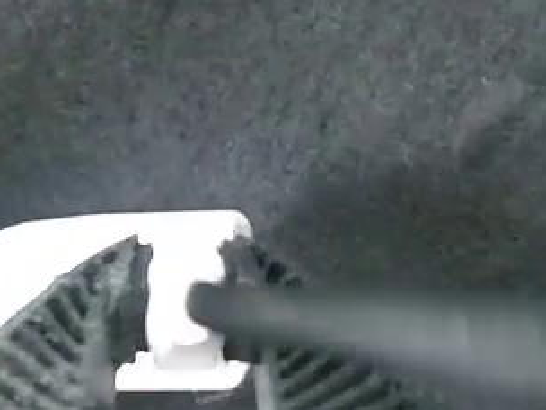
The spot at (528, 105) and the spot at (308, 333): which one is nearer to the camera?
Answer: spot at (308, 333)
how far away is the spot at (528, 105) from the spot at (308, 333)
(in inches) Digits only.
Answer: 2.4
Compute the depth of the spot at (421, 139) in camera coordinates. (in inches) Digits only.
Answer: 5.7
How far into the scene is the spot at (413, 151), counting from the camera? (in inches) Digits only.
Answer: 5.7
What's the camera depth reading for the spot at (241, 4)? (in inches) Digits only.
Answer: 5.8
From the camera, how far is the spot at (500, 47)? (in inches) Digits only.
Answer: 5.5
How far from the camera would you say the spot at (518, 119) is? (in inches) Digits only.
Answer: 5.6
